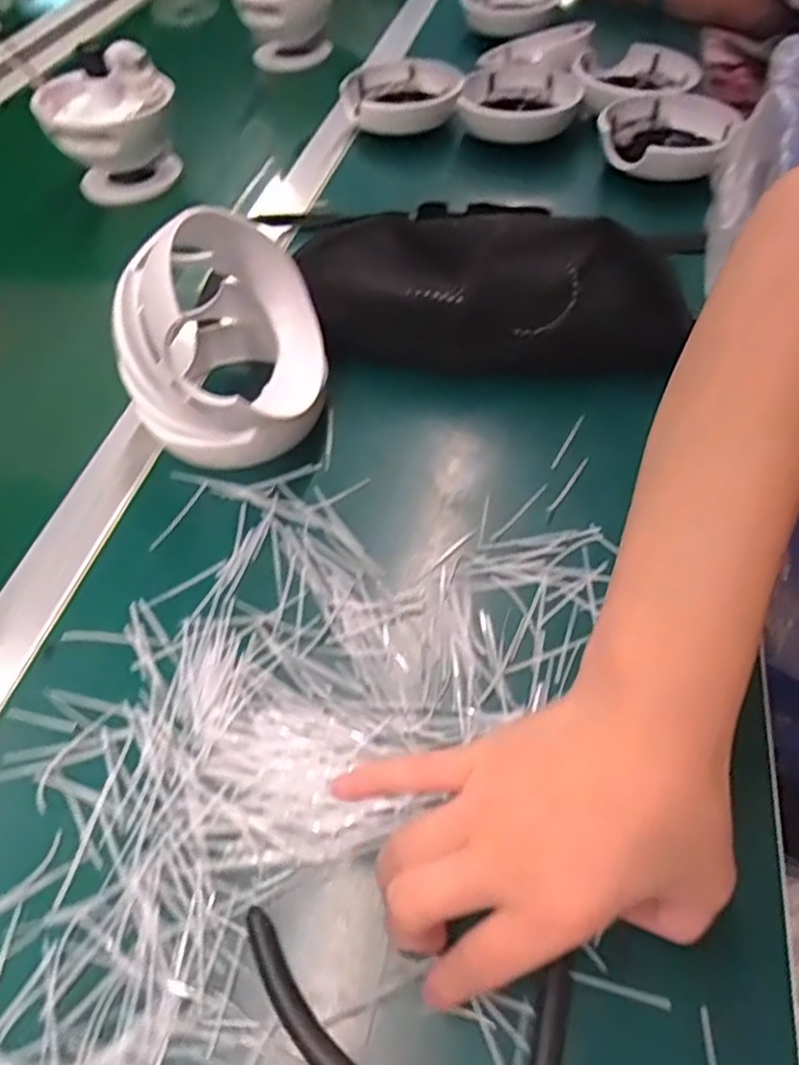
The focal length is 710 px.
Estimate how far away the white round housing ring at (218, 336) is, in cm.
40.5
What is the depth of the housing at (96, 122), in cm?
63.7
